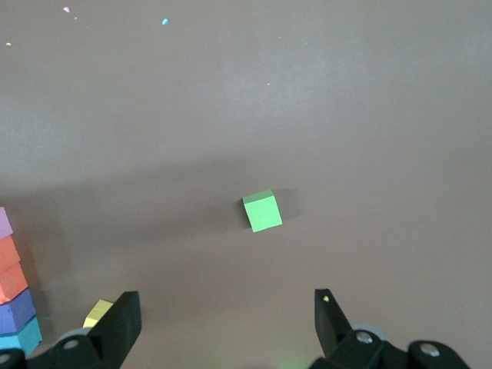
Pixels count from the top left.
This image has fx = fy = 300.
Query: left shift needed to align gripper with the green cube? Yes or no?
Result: no
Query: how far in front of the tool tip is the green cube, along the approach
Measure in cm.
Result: Approximately 40.2 centimetres.
